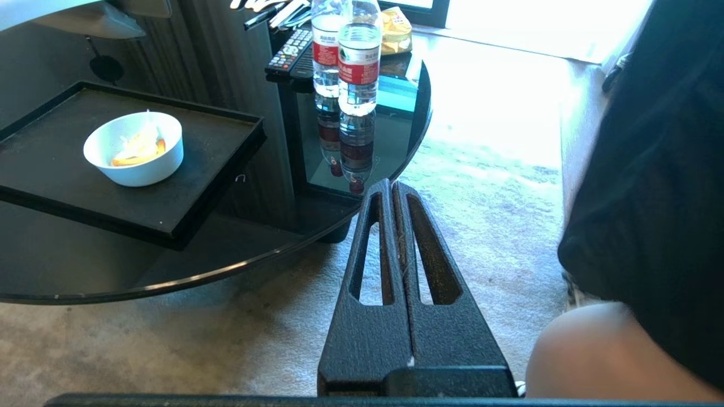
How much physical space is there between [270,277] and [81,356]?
1.368ft

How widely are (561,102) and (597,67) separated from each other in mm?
402

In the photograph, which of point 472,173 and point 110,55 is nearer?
point 110,55

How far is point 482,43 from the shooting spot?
1812 mm

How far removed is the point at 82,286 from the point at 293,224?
0.774 feet

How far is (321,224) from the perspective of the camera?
0.460m

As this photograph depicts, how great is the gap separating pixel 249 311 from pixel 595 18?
1837mm

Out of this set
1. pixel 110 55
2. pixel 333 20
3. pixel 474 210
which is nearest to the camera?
pixel 333 20

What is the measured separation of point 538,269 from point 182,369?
88.0cm

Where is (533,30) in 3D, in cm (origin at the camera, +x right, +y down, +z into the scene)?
(83.4, -86.3, 180.9)

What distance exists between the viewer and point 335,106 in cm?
64.1

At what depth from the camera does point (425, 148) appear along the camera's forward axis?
50.57 inches

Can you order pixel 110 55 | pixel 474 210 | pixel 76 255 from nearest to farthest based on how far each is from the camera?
pixel 76 255
pixel 110 55
pixel 474 210

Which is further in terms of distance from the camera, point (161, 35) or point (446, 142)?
point (446, 142)

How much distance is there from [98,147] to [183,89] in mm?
211

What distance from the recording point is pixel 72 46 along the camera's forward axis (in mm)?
743

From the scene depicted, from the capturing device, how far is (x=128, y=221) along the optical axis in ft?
1.428

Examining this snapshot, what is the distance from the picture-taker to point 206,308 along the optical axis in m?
0.846

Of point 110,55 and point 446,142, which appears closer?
point 110,55

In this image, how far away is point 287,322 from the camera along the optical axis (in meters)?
0.834

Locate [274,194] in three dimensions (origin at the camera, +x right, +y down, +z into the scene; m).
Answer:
(-0.122, -0.012, 0.490)

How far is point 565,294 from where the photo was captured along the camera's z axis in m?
0.923

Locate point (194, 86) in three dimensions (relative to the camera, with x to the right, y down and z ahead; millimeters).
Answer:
(-317, -216, 669)
